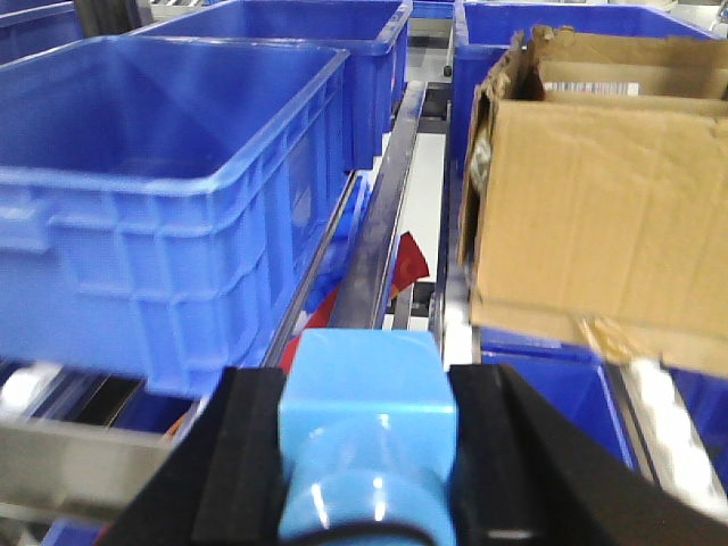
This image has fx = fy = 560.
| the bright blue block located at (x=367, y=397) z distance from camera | 3.7 in |
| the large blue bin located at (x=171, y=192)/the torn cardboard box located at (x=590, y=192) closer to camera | the large blue bin |
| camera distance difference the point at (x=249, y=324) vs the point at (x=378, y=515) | 13.5 in |
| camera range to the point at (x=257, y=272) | 16.5 in |
